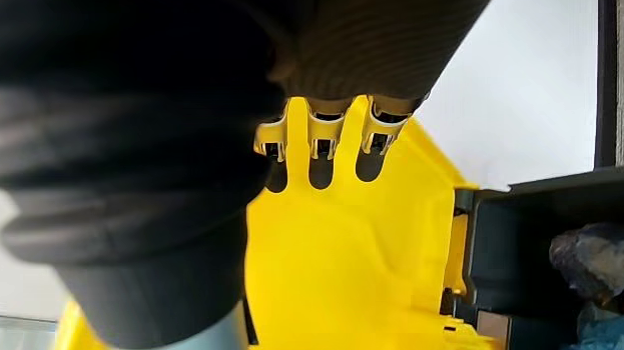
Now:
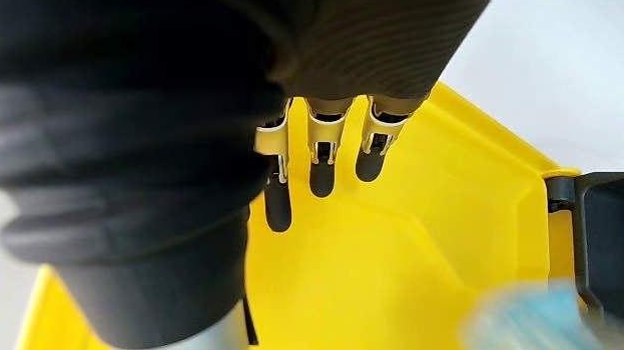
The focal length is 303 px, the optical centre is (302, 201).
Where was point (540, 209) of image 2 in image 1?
[448, 214]
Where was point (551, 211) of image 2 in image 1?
[455, 215]
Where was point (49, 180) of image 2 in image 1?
on the gripper
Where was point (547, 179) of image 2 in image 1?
[456, 190]
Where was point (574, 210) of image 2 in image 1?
[470, 215]
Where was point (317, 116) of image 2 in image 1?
on the gripper
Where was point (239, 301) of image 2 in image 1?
on the gripper
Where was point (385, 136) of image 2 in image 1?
on the gripper
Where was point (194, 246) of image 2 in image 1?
on the gripper
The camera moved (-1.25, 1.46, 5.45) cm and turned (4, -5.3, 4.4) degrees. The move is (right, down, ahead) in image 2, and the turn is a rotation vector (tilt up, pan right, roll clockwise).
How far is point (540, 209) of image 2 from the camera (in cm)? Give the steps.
In image 1: (448, 214)
Lens distortion: small
Without the rotation = (448, 214) rotated by (-4, 5.3, -4.4) degrees = (486, 223)
Parallax in x = 486 − 540 = -54 px
Pixels from centre = 486 − 302 = 184 px
Depth = (focal length × move right − pixels from centre × move ahead) / parallax = (303 × (-1.25) − 184 × 5.45) / (-54) = (-378.75 − 1002.8) / (-54) = -1381.55 / (-54) = 25.6 cm
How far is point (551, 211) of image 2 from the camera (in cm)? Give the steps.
In image 1: (455, 215)
Lens distortion: small
Without the rotation = (455, 215) rotated by (-4, 5.3, -4.4) degrees = (494, 224)
Parallax in x = 494 − 551 = -57 px
Pixels from centre = 494 − 302 = 192 px
Depth = (focal length × move right − pixels from centre × move ahead) / parallax = (303 × (-1.25) − 192 × 5.45) / (-57) = (-378.75 − 1046.4) / (-57) = -1425.15 / (-57) = 25.0 cm
